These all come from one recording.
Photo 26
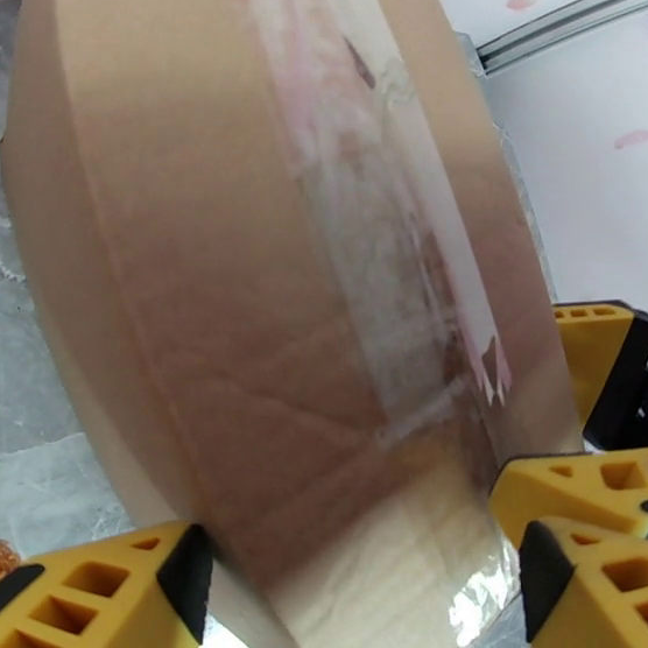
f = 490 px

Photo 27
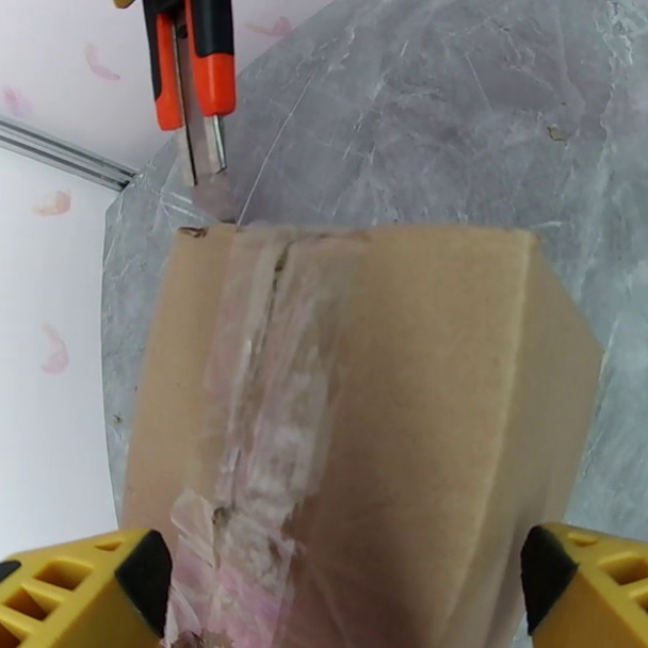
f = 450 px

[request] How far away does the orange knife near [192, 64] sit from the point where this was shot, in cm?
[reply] approximately 11.1 centimeters
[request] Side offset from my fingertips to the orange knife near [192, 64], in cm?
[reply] left 5.0 centimeters
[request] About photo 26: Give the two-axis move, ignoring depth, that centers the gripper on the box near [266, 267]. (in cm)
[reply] left 2.1 centimeters / up 5.0 centimeters
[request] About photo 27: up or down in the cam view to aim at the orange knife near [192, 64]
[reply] up
